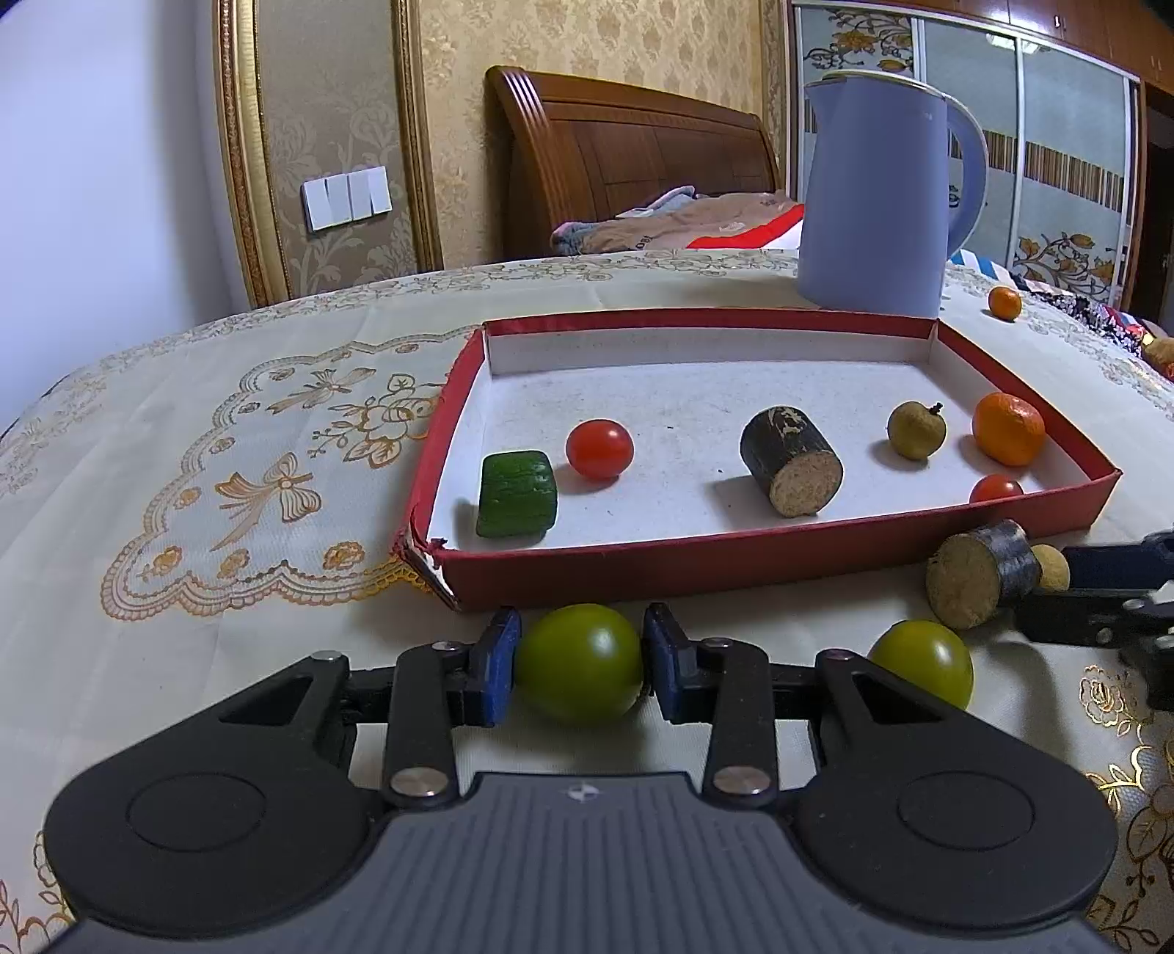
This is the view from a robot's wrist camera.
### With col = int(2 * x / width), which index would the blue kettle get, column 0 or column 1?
Column 1.

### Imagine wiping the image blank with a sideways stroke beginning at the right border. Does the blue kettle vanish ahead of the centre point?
Yes.

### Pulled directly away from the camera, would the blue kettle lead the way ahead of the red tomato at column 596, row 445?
Yes.

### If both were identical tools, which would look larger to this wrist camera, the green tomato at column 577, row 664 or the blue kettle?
The green tomato.

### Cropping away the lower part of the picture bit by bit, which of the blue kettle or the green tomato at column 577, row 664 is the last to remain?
The blue kettle.

